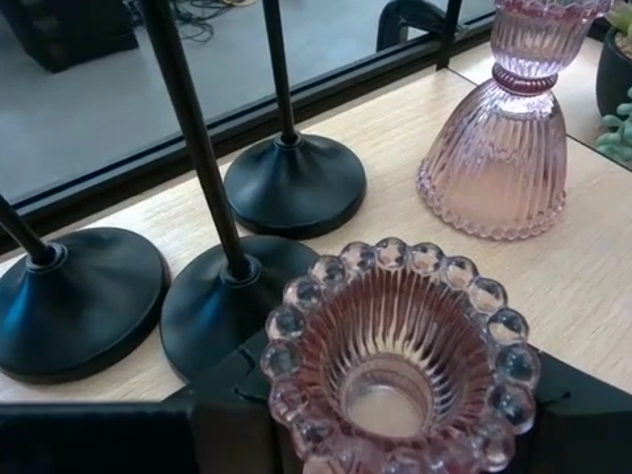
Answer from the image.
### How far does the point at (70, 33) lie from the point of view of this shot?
The depth is 199.8cm.

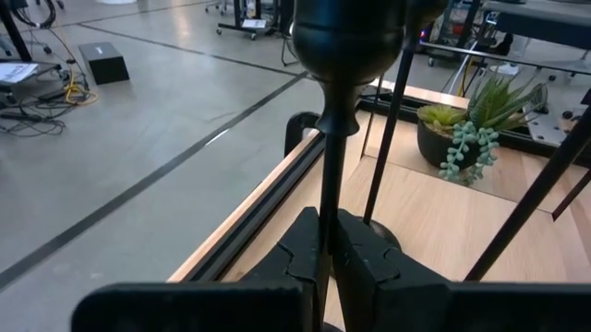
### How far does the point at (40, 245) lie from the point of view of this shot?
The depth is 128.3cm.

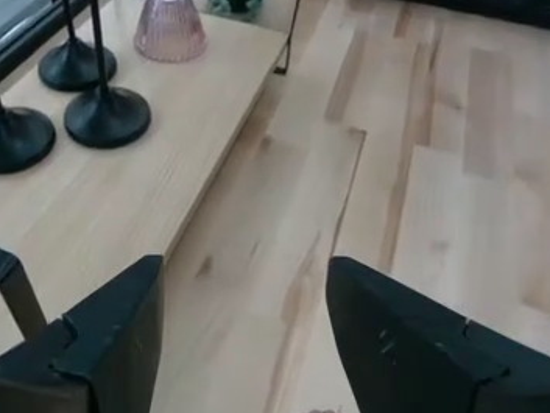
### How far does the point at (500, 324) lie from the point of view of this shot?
The depth is 40.0cm.

